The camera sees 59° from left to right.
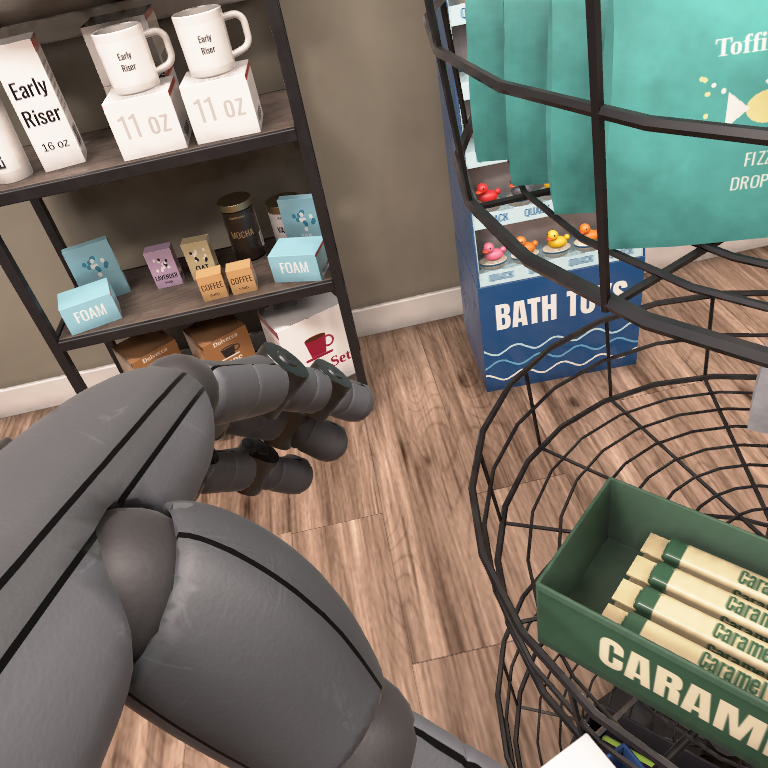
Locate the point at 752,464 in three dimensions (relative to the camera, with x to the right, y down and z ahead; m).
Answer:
(0.329, 0.072, 0.604)

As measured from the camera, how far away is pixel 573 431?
4.561 ft

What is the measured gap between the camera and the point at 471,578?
1.162m

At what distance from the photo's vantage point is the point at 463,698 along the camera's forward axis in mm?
1007

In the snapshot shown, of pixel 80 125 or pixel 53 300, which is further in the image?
pixel 53 300

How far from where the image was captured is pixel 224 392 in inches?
4.99

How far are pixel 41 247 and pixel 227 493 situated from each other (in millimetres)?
698

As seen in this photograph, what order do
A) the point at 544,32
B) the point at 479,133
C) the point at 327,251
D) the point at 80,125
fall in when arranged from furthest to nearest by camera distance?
the point at 80,125, the point at 327,251, the point at 479,133, the point at 544,32

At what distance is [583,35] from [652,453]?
1.189 m

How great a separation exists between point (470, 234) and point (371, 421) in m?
0.468

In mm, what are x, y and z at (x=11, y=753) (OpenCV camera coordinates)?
(-30, 30, 55)

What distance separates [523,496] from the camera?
1.281 metres

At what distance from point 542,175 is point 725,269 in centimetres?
166.2

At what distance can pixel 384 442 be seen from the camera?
1458mm

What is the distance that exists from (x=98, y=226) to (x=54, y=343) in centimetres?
32.9

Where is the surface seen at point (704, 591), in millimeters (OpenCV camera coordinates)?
(219, 142, 462)

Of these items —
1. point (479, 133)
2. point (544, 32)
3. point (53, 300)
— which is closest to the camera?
point (544, 32)

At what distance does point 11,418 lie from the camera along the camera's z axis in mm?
1758

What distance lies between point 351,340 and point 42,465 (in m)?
1.343

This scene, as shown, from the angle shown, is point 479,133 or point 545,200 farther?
point 545,200

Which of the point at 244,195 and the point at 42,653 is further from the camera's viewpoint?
the point at 244,195

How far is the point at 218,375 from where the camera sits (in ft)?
0.416

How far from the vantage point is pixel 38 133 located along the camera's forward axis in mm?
1134
